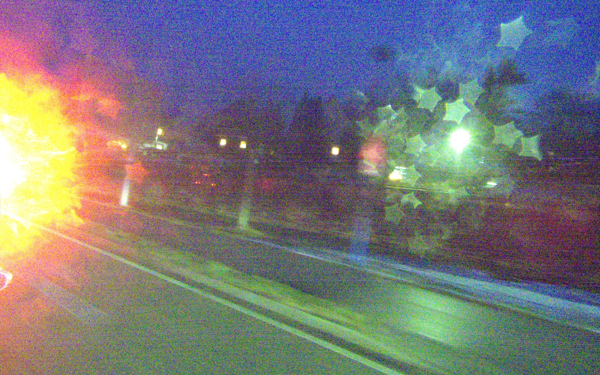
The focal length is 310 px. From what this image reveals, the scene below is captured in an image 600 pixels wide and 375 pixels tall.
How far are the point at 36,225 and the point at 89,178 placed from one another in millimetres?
16720

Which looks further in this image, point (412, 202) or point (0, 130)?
point (0, 130)

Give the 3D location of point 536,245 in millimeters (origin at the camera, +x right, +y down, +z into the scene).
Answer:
(10342, 2100, 13543)

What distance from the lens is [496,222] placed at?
14.2 m

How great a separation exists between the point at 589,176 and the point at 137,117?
103 ft

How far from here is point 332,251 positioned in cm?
1027

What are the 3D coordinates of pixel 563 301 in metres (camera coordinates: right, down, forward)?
(6.71, 2.60, 7.88)

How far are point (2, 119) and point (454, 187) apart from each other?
113 ft

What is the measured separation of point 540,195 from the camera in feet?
55.4

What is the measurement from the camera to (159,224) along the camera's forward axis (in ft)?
30.6

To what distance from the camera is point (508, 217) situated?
553 inches

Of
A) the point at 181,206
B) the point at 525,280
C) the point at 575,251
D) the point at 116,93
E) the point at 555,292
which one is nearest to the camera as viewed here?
the point at 555,292

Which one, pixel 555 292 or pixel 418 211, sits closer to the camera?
pixel 555 292

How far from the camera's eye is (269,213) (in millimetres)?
17466

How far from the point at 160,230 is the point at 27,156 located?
76.8 feet

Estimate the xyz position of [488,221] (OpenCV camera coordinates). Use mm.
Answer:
(8652, 1121, 14242)

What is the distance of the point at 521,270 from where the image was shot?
44.3 feet

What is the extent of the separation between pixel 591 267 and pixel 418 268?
362 inches

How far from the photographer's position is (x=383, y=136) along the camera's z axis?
747 centimetres

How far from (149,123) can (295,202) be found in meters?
8.04

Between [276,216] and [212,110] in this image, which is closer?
[212,110]

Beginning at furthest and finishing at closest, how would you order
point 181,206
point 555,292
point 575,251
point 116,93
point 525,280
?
point 181,206
point 575,251
point 116,93
point 525,280
point 555,292

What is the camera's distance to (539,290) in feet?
30.6
